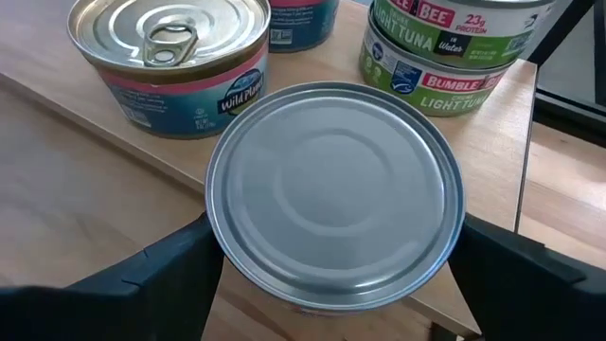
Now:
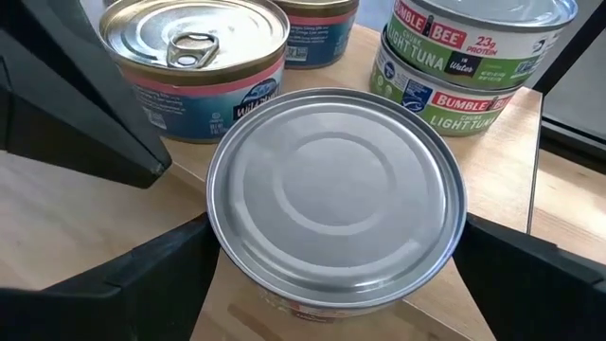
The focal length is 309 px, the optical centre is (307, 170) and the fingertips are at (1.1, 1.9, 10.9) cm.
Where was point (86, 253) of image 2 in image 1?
[63, 240]
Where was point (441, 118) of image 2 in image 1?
[432, 99]
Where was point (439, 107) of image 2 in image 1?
[430, 88]
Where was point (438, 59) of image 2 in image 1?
[427, 39]
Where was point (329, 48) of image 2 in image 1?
[316, 29]
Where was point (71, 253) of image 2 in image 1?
[49, 241]
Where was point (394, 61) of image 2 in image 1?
[382, 41]
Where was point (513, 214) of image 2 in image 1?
[504, 195]
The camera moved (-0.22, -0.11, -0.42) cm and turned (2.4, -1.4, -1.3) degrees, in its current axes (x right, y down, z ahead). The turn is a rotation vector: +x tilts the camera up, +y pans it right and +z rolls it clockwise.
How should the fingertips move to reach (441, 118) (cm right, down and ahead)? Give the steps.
Match in image 1: (432, 99)
Lens distortion: small
Corrected for the turn = (432, 99) rotated by (-2.4, 1.4, 1.3) degrees = (441, 115)
Shift in y = 115 - 118 = -3 px, too small to triangulate
Depth by eye ≈ 16.3 cm
Right of the camera = (x - centre x) * depth / focal length = (441 - 307) * 16.3 / 309 = 7.1 cm
Down from the camera = (y - centre y) * depth / focal length = (118 - 170) * 16.3 / 309 = -2.7 cm
From the fingertips = (right, down, depth) - fingertips = (7.1, -2.7, 16.3) - (1.1, 1.9, 10.9) = (6.0, -4.6, 5.4) cm
Between the fingers? no
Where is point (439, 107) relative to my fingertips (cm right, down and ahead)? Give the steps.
Match in image 1: (430, 88)
Lens distortion: small
Corrected for the turn = (430, 88) rotated by (-2.4, 1.4, 1.3) degrees = (439, 104)
Shift in y = 104 - 107 = -3 px, too small to triangulate
Depth by eye ≈ 15.8 cm
Right of the camera = (x - centre x) * depth / focal length = (439 - 307) * 15.8 / 309 = 6.7 cm
Down from the camera = (y - centre y) * depth / focal length = (107 - 170) * 15.8 / 309 = -3.2 cm
From the fingertips = (right, down, depth) - fingertips = (6.7, -3.2, 15.8) - (1.1, 1.9, 10.9) = (5.6, -5.1, 4.9) cm
Between the fingers? no
